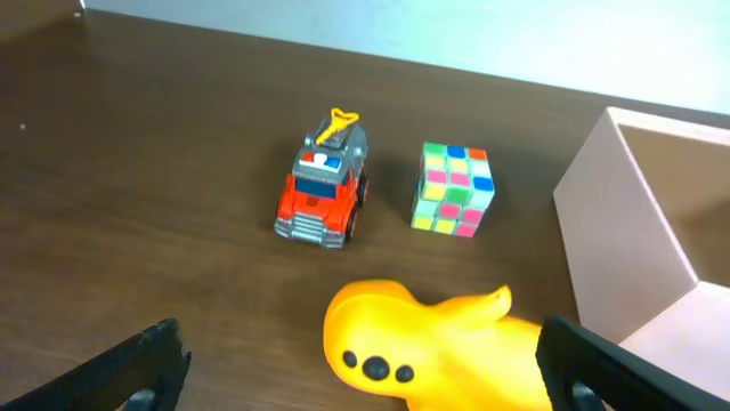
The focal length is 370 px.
Given the gripper's current pointing direction, how far ahead of the fingertips is the truck at [325, 186], in cm? Number only. -> 18.0
Does the truck at [325, 186] sit on the left-hand side of the gripper in this picture? -> yes
What is the orange toy at [441, 355]'s position relative to the fingertips, in the tool frame, in cm? Number only. Positive means right and down and forward. -> 4.0, 8.1, 6.7
What is the separation between the fingertips and the pastel-faced puzzle cube at [454, 188], in cm? Number only. -> 21.6
